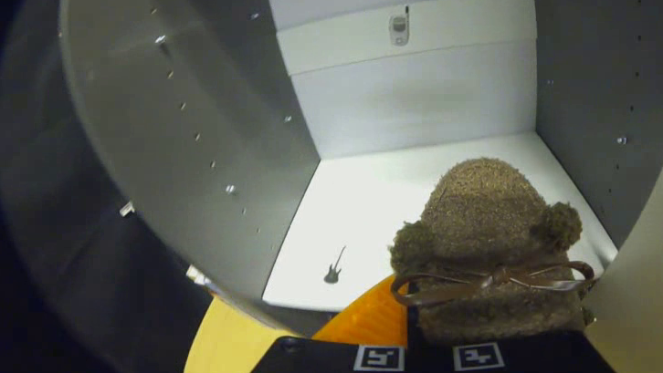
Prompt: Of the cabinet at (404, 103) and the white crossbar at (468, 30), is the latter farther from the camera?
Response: no

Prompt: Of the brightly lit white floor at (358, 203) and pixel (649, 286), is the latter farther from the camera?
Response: no

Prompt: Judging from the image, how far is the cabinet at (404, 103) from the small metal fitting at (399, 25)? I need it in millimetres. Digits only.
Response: 125

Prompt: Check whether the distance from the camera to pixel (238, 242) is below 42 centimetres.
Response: yes

